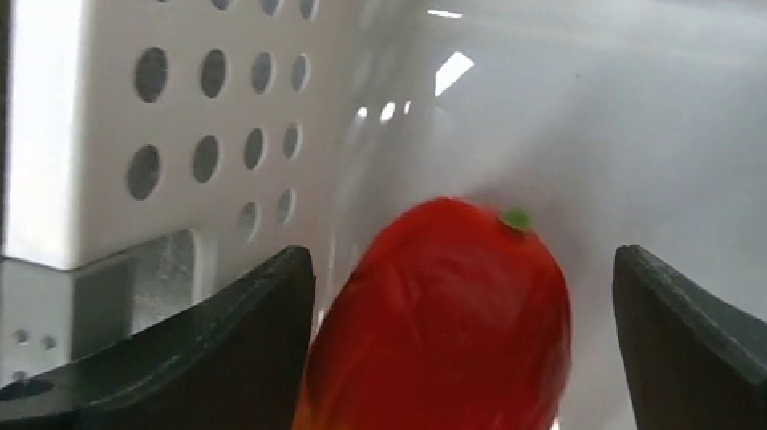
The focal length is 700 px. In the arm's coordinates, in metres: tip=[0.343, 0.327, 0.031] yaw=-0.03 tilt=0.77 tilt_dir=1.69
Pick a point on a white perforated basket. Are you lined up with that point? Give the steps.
White perforated basket: at (730, 34)
Spot straight below the gripper: (462, 258)
Gap right in the image ≈ 0.057 m
Gap up in the image ≈ 0.048 m
Image right, in the arm's axes = (cos(yaw), sin(yaw)) = (cos(-0.03), sin(-0.03)) = (1.000, -0.030)
Image up, in the arm's axes = (-sin(yaw), cos(yaw)) = (0.030, 1.000)
Move = gap right * image right + gap up * image up = 0.057 * (1.000, -0.030) + 0.048 * (0.030, 1.000) = (0.058, 0.046) m
Goal = tip + move = (0.343, 0.327) + (0.058, 0.046) = (0.401, 0.373) m
Distance to move = sqrt(0.058^2 + 0.046^2) = 0.074 m
Lined up (within 0.02 m)? 0.074 >= 0.02, so no
